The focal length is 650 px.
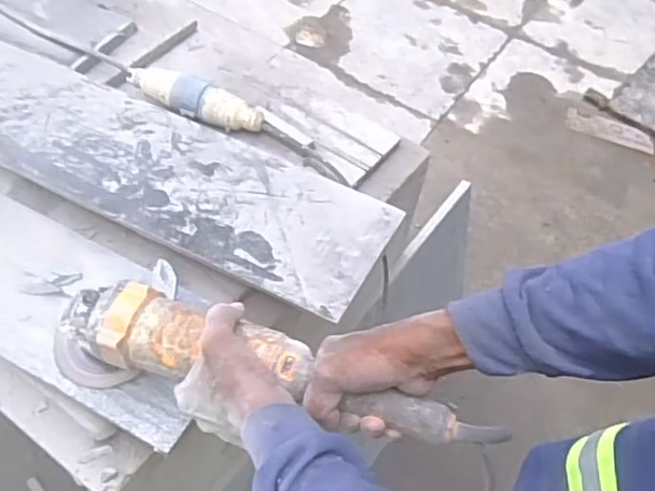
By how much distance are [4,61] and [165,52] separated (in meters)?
0.220

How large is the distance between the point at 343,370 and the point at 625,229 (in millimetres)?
1550

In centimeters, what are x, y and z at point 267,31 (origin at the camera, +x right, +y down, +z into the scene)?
(-20.3, -72.5, 219.9)

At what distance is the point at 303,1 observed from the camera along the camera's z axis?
2319 mm

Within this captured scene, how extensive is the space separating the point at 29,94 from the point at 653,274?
2.520ft

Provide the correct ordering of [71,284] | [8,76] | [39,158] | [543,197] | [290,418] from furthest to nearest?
[543,197] > [8,76] > [39,158] > [71,284] > [290,418]

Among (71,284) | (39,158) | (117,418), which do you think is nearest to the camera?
(117,418)

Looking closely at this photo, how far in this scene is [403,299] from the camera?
1.357 meters

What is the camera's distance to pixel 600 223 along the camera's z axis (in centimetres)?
180.4

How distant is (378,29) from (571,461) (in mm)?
2108

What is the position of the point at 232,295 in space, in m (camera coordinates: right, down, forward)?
(-0.107, 0.056, 0.726)

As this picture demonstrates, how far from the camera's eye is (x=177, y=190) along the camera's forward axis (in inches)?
29.80

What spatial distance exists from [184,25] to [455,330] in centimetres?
74.8

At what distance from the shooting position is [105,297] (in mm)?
575

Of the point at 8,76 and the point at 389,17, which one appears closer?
the point at 8,76

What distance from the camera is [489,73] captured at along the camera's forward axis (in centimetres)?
219.3

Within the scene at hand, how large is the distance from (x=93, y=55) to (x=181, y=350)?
0.548 meters

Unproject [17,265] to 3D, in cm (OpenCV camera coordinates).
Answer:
(-33.0, 2.1, 69.4)

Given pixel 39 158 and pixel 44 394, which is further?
pixel 39 158

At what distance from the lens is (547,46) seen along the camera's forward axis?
7.588ft

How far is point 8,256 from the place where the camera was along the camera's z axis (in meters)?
0.704

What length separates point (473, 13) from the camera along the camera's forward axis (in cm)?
239.4

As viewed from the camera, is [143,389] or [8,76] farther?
[8,76]
